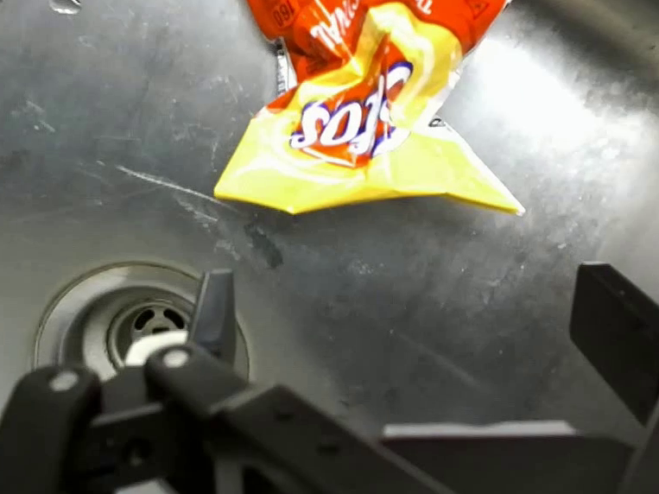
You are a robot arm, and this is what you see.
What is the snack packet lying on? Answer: A scratched metal surface
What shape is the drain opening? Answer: Round
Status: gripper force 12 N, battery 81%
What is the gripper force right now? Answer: 12 N
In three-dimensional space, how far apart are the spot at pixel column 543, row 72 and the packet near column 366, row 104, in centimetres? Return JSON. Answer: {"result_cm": 10.8}
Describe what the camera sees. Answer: A crumpled red and yellow snack packet lies on a scratched, shiny metal surface that looks like the bottom of a sink. A round drain is at the lower left. Black gripper parts show along the bottom and right edges.
